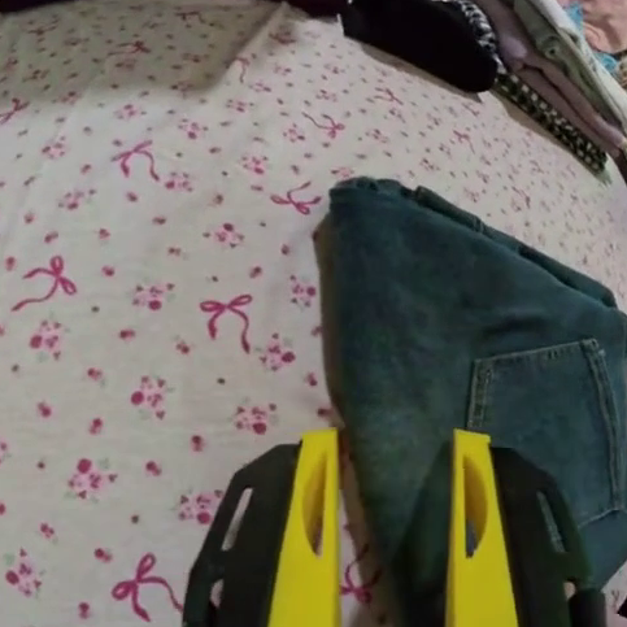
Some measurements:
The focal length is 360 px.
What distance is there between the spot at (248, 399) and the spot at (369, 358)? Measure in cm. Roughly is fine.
Looks like 6 cm.
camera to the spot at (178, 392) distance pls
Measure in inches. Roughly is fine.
Estimated at 6 in.
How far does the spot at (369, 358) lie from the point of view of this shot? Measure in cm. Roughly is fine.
The spot at (369, 358) sits about 18 cm away.
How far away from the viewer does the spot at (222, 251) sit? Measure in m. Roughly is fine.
About 0.20 m.
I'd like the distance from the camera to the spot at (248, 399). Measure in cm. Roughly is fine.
The depth is 17 cm.
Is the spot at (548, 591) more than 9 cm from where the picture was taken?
no
